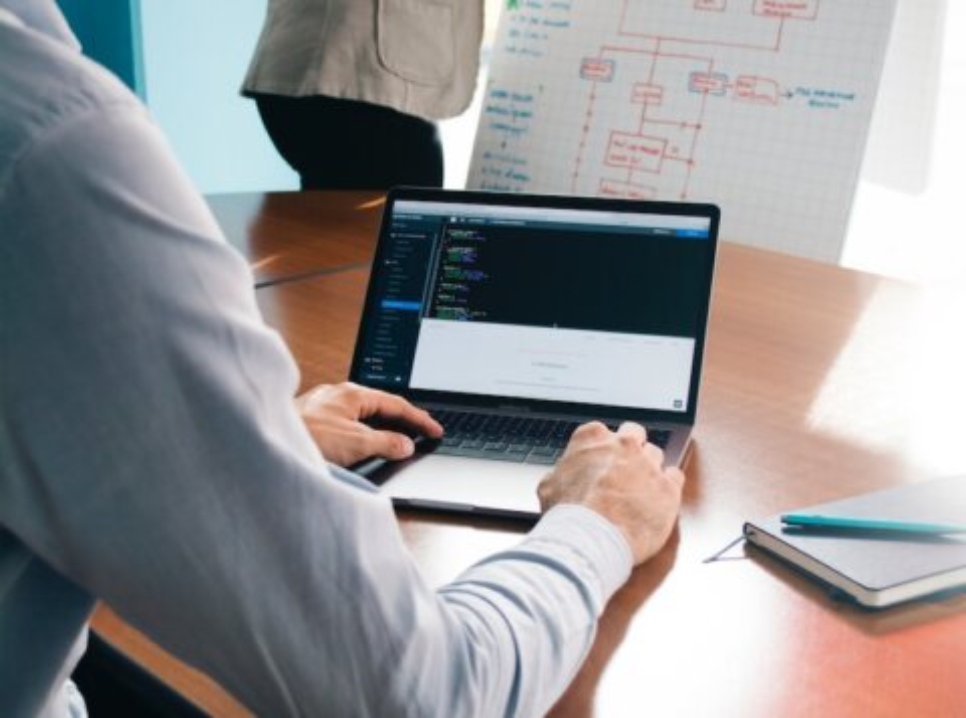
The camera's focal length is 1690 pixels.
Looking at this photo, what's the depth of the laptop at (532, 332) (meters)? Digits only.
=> 1.55
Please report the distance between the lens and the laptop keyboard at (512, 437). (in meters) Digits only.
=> 1.51
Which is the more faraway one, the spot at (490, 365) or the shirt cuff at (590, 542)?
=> spot at (490, 365)
